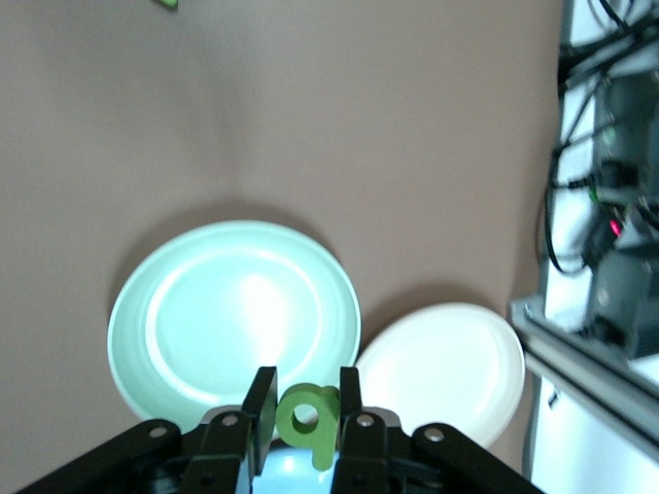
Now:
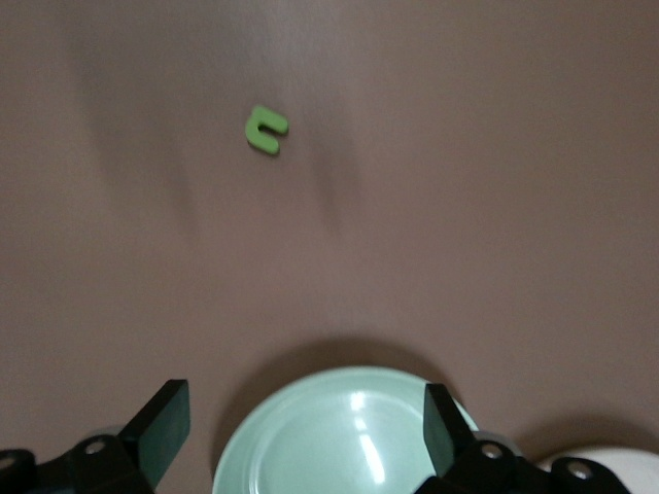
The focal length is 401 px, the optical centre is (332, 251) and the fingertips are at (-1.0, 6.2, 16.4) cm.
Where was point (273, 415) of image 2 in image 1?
[170, 263]
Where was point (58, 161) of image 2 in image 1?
out of view
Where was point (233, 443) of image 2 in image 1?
[131, 283]
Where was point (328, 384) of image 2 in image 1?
[222, 237]
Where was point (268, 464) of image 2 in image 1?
[164, 310]
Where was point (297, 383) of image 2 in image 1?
[192, 233]
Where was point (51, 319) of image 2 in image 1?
out of view
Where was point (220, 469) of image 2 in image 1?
[117, 306]
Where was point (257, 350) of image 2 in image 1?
[155, 202]
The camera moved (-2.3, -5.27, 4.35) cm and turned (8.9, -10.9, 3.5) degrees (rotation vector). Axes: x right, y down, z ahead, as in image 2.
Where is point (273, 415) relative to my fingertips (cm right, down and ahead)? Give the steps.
Same point in image 1: (170, 263)
Lens distortion: small
Corrected for the turn = (170, 263) rotated by (-8.9, 10.9, -3.5) degrees = (254, 331)
Disparity in y = 331 - 415 = -84 px
Pixels from centre = 331 - 251 = 80 px
Depth = (focal length · move down - pixels from centre · move ahead) / disparity = (401 · (-5.27) - 80 · 4.35) / (-84) = (-2113.27 - 348) / (-84) = -2461.27 / (-84) = 29.3 cm
Right of the camera = (x - centre x) · depth / focal length = (273 - 332) · 29.3 / 401 = -4.3 cm
Down from the camera = (y - centre y) · depth / focal length = (415 - 251) · 29.3 / 401 = 12.0 cm
From the fingertips = (right, down, depth) - fingertips = (-4.3, 12.0, 29.3) - (-1.0, 6.2, 16.4) = (-3.3, 5.8, 12.9) cm
Between the fingers? no
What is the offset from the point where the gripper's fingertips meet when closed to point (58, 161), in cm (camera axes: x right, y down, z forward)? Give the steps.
Same point in image 1: out of view, so can't triangulate
Depth ≈ 25.5 cm
Right of the camera ≈ -17.7 cm
Down from the camera ≈ -5.8 cm
From the fingertips = (right, down, depth) - fingertips = (-17.7, -5.8, 25.5) - (-1.0, 6.2, 16.4) = (-16.7, -12.0, 9.1) cm
Between the fingers? no
